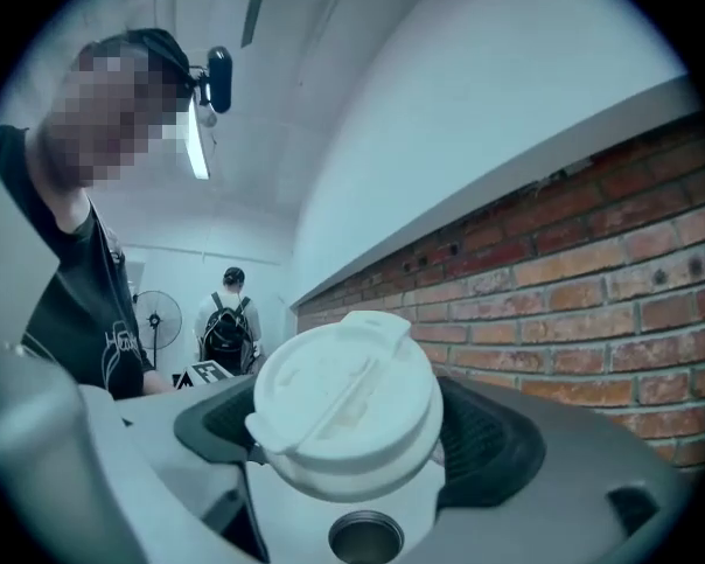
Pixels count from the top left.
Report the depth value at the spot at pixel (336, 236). 94.3 cm
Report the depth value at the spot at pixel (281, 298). 255.0 cm
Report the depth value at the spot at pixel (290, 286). 247.8 cm
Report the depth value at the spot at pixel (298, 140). 165.3 cm
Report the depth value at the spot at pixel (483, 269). 37.0 cm
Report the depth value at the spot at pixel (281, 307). 251.8 cm
